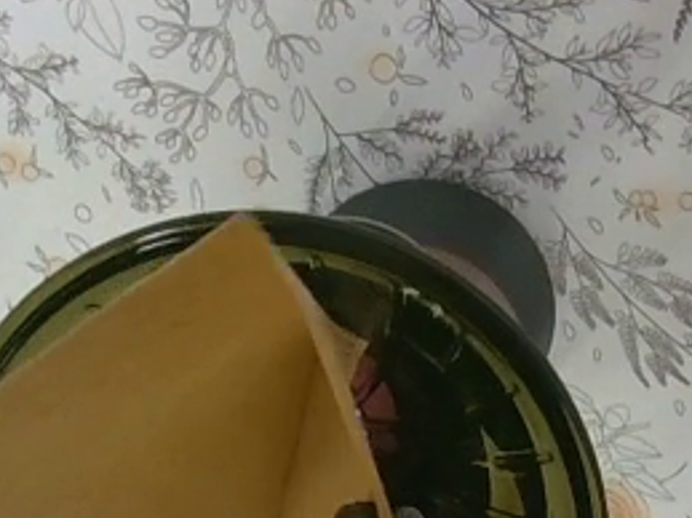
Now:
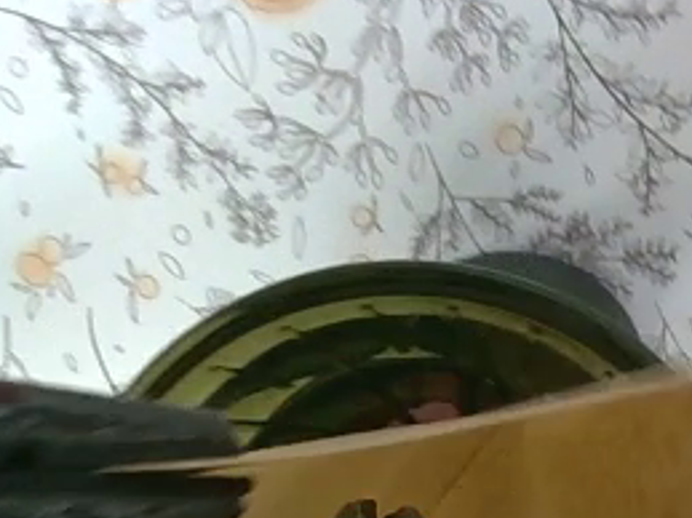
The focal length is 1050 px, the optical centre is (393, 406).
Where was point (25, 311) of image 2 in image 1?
out of view
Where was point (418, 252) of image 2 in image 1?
[314, 194]
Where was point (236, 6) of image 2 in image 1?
out of view
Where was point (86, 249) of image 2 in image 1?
out of view
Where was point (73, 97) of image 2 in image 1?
out of view
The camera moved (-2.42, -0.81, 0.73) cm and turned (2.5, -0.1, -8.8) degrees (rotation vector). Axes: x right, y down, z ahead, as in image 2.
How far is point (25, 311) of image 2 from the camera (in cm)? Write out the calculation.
Match in image 1: out of view, so can't triangulate
Estimated depth ≈ 37.8 cm
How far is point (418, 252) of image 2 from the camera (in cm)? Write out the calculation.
Match in image 1: (314, 194)
Lens distortion: small
Without the rotation = (314, 194) rotated by (-2.5, 0.1, 8.8) degrees = (346, 232)
Disparity in x = 346 − 418 = -72 px
Pixels from centre = 346 − 393 = -47 px
Depth = (focal length × move right − pixels from centre × move ahead) ÷ disparity = (1050 × (-2.42) − (-47) × 0.73) ÷ (-72) = (-2541 − (-34.31)) ÷ (-72) = -2506.69 ÷ (-72) = 34.8 cm
